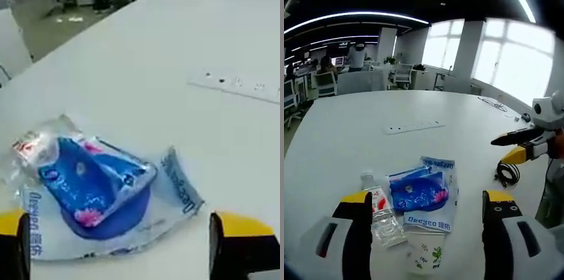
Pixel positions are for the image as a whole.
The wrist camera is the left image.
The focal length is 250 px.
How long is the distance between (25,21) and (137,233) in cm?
475.2

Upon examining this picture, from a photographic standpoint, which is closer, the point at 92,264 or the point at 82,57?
the point at 92,264

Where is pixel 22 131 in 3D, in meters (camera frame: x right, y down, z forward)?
(-0.218, -0.011, 0.437)

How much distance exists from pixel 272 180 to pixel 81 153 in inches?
9.48

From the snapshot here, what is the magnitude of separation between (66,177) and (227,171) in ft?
0.671

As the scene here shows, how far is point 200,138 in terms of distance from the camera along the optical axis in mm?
349

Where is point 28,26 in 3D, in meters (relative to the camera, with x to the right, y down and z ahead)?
(-1.914, -1.918, 3.748)

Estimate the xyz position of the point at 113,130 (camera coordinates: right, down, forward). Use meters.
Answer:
(-0.041, -0.015, 0.396)

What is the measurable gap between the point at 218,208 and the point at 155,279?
0.338ft

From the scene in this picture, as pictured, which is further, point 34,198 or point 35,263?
point 34,198

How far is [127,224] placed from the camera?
10.66 inches

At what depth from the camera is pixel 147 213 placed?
0.279 meters

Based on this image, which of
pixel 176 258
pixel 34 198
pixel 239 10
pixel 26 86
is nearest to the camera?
pixel 176 258

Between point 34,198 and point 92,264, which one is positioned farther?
point 34,198

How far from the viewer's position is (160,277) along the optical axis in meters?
0.229

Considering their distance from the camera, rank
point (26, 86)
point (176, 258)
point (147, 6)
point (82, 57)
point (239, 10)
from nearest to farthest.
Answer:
1. point (176, 258)
2. point (26, 86)
3. point (82, 57)
4. point (239, 10)
5. point (147, 6)

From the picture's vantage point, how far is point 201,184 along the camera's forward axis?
0.977 ft

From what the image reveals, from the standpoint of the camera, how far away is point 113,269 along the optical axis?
24.2 cm

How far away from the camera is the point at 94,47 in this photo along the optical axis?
0.643 meters

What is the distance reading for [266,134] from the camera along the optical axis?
0.328 meters

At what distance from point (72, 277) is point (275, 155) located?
0.282 meters

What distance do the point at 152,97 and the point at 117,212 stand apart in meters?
0.224

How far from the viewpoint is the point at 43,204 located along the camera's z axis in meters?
0.298
